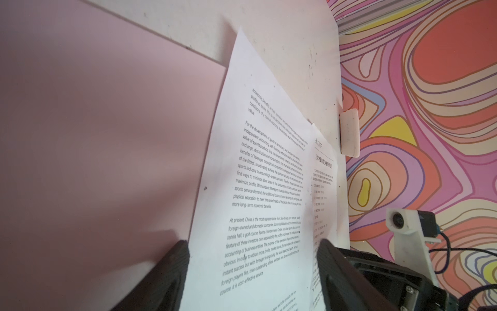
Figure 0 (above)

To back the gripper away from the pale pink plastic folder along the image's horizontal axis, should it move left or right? Right.
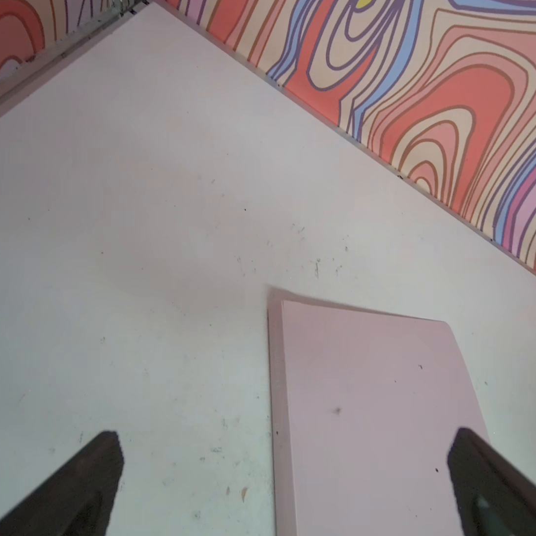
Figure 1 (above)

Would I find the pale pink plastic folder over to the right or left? Right.
